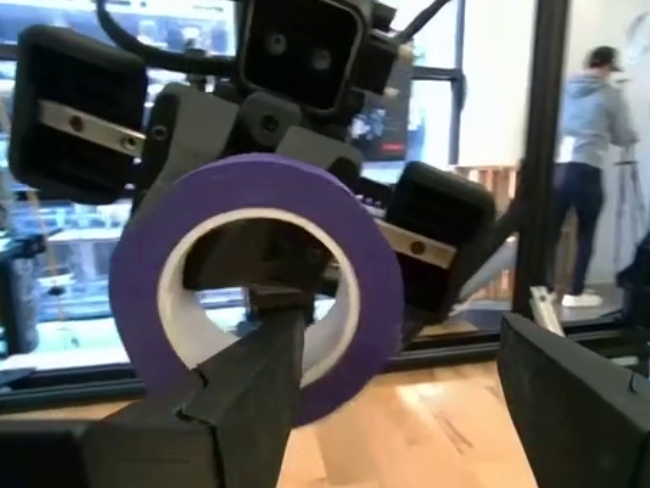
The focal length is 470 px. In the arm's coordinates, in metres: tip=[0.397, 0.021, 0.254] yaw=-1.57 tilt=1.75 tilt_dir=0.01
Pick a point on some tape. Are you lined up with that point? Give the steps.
Tape: at (256, 184)
Going straight down, the gripper lands at: (397, 332)
Gap right in the image: about -0.032 m
Gap up in the image: about -0.003 m
Image right, in the arm's axes = (cos(yaw), sin(yaw)) = (cos(-1.57), sin(-1.57)) = (0.001, -1.000)
Image up, in the arm's axes = (-sin(yaw), cos(yaw)) = (1.000, 0.001)
Move = gap right * image right + gap up * image up = -0.032 * (0.001, -1.000) + (-0.003) * (1.000, 0.001) = (-0.003, 0.032) m
Target = tip + move = (0.397, 0.021) + (-0.003, 0.032) = (0.394, 0.053) m
Distance to move = sqrt((-0.003)^2 + 0.032^2) = 0.032 m
Lined up (within 0.02 m)? 0.032 >= 0.02, so no
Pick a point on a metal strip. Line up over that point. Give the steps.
Metal strip: at (125, 139)
Going straight down, the gripper lands at: (397, 332)
Gap right in the image: about -0.104 m
Gap up in the image: about 0.086 m
Image right, in the arm's axes = (cos(yaw), sin(yaw)) = (cos(-1.57), sin(-1.57)) = (0.001, -1.000)
Image up, in the arm's axes = (-sin(yaw), cos(yaw)) = (1.000, 0.001)
Move = gap right * image right + gap up * image up = -0.104 * (0.001, -1.000) + 0.086 * (1.000, 0.001) = (0.086, 0.104) m
Target = tip + move = (0.397, 0.021) + (0.086, 0.104) = (0.483, 0.125) m
Distance to move = sqrt(0.086^2 + 0.104^2) = 0.135 m
Already lined up (within 0.02 m)? 0.135 >= 0.02, so no
